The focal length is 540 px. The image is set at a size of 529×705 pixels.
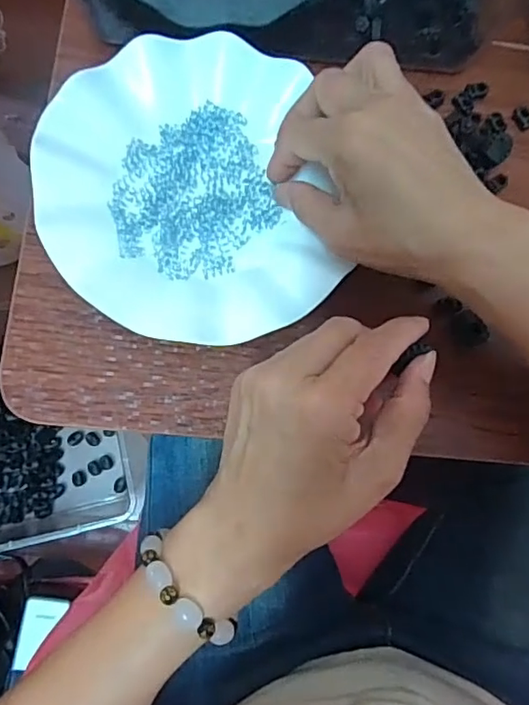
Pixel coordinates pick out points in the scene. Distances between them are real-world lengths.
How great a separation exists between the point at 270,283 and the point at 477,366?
0.453ft

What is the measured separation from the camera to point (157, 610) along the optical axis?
23.4 cm

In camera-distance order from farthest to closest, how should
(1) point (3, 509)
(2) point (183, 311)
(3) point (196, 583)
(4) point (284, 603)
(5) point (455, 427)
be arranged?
(1) point (3, 509), (4) point (284, 603), (5) point (455, 427), (2) point (183, 311), (3) point (196, 583)

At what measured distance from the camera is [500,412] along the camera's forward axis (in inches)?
13.14

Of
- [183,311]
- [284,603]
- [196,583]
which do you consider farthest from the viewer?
[284,603]

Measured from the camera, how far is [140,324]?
288 millimetres

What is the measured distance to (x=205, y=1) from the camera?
30.3cm

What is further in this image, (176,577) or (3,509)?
(3,509)

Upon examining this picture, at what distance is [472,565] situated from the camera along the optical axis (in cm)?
43.3

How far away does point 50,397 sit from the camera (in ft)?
0.980

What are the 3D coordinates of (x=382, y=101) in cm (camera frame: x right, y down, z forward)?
(5.6, -11.8, 25.4)

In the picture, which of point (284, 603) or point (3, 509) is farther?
point (3, 509)

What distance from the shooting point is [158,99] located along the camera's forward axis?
1.059ft

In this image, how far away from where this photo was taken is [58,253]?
0.946ft

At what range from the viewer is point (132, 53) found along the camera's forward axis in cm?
31.4

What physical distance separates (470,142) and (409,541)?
335 mm

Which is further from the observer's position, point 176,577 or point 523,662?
point 523,662

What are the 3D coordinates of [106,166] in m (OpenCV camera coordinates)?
(-0.092, -0.108, 0.313)

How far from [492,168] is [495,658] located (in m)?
0.360

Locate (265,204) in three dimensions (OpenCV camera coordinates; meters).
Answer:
(0.001, -0.089, 0.325)

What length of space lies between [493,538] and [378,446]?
0.264 metres

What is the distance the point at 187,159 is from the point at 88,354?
5.13 inches

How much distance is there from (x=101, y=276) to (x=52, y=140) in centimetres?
8.3
